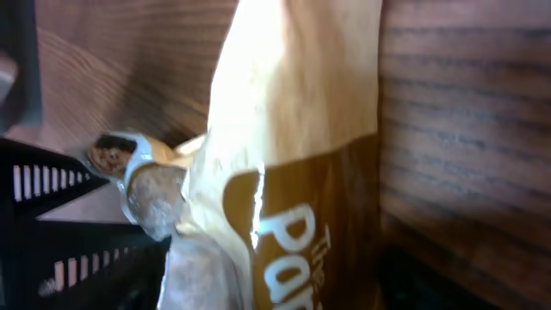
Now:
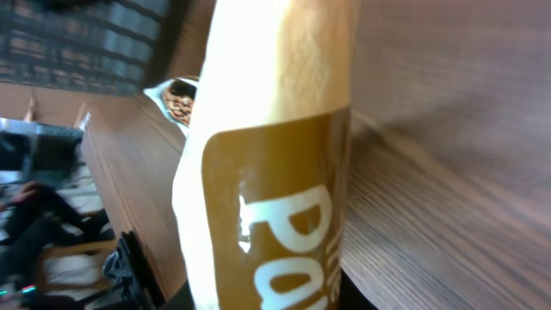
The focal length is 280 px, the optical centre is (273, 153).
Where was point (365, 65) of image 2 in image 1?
[198, 30]
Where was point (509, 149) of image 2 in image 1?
[413, 133]
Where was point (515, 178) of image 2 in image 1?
[432, 187]
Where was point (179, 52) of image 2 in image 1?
[41, 65]
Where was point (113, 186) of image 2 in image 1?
hidden
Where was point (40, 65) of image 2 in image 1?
out of view
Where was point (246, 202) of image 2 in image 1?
moved
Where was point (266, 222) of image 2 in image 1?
moved
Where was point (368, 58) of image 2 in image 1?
[199, 17]
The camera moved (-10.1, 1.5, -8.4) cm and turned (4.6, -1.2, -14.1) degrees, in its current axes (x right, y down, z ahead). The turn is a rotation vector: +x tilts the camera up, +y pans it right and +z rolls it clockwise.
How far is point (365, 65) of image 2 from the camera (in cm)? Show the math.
In image 1: (198, 30)
Lens distortion: small
Corrected for the turn = (198, 30) rotated by (-4.6, 1.2, 14.1) degrees = (235, 43)
Shift in x = 235 - 365 = -130 px
Pixels from centre = 235 - 273 = -38 px
Depth = (focal length · move right - pixels from centre · move ahead) / shift = (280 · (-10.1) - (-38) · (-8.4)) / (-130) = (-2828 - 319.2) / (-130) = -3147.2 / (-130) = 24.2 cm
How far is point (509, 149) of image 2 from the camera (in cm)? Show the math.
In image 1: (413, 133)
Lens distortion: small
Corrected for the turn = (413, 133) rotated by (-4.6, 1.2, 14.1) degrees = (419, 191)
Shift in x = 419 - 509 = -90 px
Pixels from centre = 419 - 273 = 146 px
Depth = (focal length · move right - pixels from centre · move ahead) / shift = (280 · (-10.1) - 146 · (-8.4)) / (-90) = (-2828 - (-1226.4)) / (-90) = -1601.6 / (-90) = 17.8 cm
